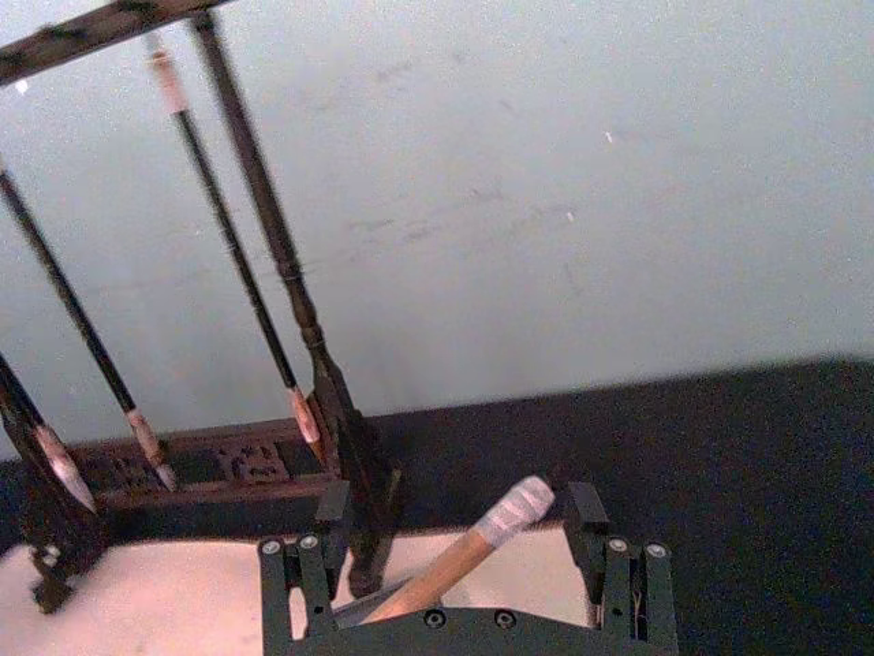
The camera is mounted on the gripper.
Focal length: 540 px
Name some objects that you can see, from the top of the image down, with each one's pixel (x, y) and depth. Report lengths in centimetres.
1. dark wooden brush rack: [271, 463]; 35.7 cm
2. wooden brush: [531, 498]; 21.8 cm

